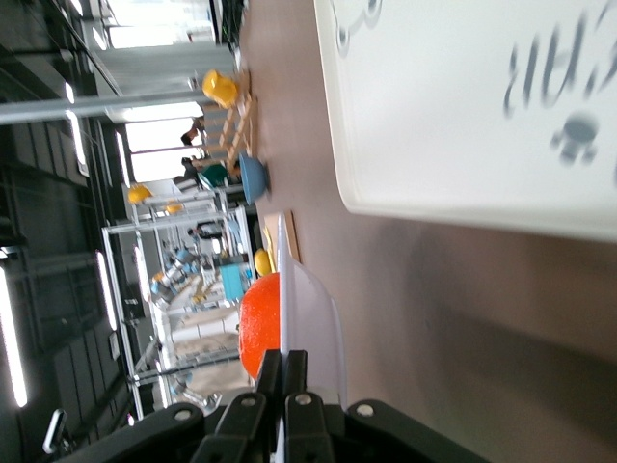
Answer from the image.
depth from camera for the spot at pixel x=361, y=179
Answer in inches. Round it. Approx. 15 in
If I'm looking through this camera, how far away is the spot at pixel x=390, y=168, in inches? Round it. Approx. 12 in
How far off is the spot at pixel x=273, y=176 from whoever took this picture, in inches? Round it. Approx. 35 in
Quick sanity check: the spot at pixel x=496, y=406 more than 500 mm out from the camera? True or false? False
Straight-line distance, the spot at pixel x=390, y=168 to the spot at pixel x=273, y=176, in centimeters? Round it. Approx. 62 cm
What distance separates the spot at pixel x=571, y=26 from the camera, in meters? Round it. Approx. 0.15 m
